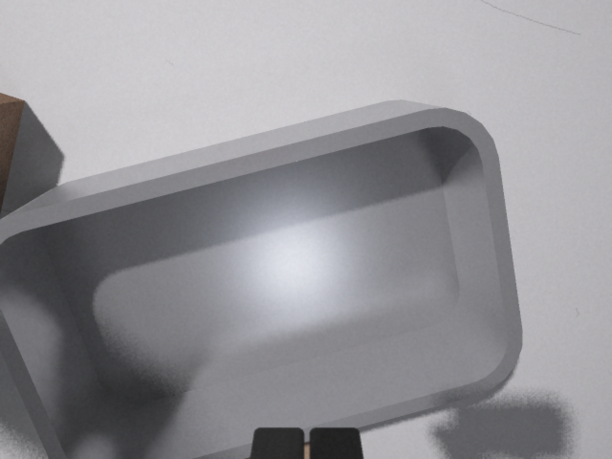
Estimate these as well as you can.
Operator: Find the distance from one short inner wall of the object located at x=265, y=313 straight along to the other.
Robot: 24.1 cm
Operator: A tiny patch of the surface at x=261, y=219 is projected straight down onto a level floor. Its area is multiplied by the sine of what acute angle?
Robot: 90°
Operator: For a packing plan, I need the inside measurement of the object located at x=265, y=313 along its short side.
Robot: 14.1 cm
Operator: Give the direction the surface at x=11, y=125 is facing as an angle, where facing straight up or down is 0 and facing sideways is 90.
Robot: 90°
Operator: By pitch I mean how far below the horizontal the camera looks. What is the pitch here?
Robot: 73°
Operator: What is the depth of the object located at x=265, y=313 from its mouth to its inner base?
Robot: 7.0 cm
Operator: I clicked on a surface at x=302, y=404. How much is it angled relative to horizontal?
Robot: 90°
